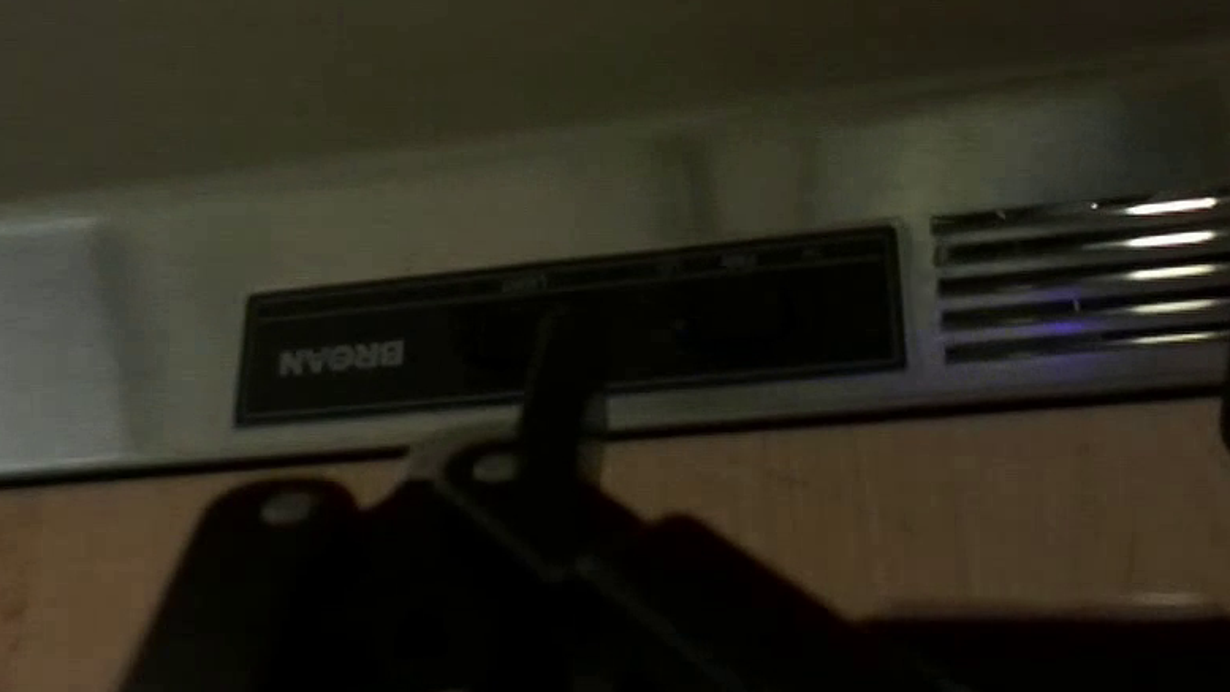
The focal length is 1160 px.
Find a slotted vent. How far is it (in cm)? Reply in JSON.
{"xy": [1113, 274], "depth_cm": 21.5}
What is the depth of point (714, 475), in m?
0.22
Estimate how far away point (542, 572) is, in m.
0.10
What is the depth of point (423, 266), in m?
0.25
